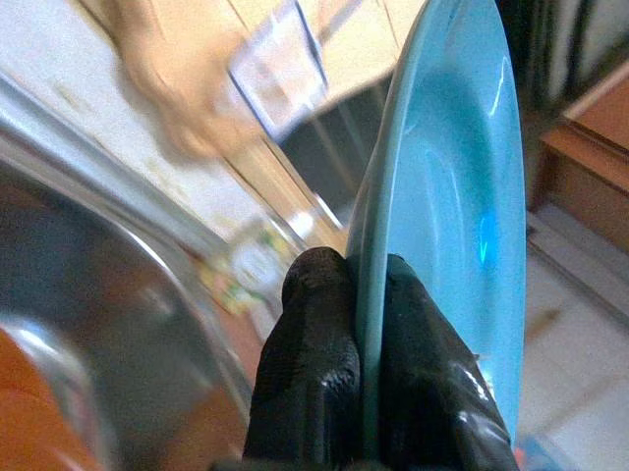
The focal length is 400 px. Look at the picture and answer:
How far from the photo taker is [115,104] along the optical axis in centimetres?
38.4

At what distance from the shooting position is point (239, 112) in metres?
0.447

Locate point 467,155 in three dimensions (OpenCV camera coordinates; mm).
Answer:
(71, -39, 186)

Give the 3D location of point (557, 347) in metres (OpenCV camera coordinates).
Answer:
(0.528, 0.241, 0.865)

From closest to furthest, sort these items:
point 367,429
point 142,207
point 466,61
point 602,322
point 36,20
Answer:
point 367,429 → point 466,61 → point 36,20 → point 142,207 → point 602,322

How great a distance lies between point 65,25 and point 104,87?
58 mm

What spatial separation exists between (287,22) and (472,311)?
324mm

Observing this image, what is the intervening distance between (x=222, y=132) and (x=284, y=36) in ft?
0.421

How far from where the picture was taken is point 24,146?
0.318 meters

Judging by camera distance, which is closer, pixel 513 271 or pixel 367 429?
pixel 367 429

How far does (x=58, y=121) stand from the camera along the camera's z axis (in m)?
0.356

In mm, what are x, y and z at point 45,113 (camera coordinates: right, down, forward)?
(-241, -111, 346)

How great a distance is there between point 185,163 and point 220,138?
55 mm

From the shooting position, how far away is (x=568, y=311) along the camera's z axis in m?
0.878

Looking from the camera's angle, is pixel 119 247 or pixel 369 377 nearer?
pixel 369 377

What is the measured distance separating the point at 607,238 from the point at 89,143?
3.365ft

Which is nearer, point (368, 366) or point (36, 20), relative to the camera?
point (368, 366)

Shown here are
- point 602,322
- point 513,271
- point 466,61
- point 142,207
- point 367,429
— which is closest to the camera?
point 367,429

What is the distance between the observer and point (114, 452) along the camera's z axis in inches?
14.45

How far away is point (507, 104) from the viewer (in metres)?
0.188

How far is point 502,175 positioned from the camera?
19.9 centimetres

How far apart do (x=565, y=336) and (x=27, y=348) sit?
3.168 feet

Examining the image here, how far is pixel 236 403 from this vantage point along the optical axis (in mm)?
358
